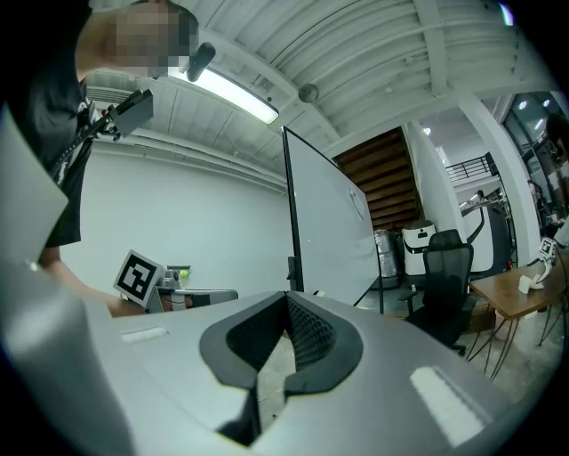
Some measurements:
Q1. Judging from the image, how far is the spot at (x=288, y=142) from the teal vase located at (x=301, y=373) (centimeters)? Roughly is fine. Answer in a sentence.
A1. This image doesn't seem to have a teal vase in it.

Q2. By what amount is the spot at (x=263, y=248) deeper than the spot at (x=183, y=219) (centimeters)? Roughly is fine. Answer in a sentence.
A2. The spot at (x=263, y=248) sits 78 cm further back.

Q3. Between the whiteboard located at (x=328, y=236) and the spot at (x=349, y=158), what's the distance (centimeters)? Roughly is fine. Tell me briefly.
A3. ~215 cm

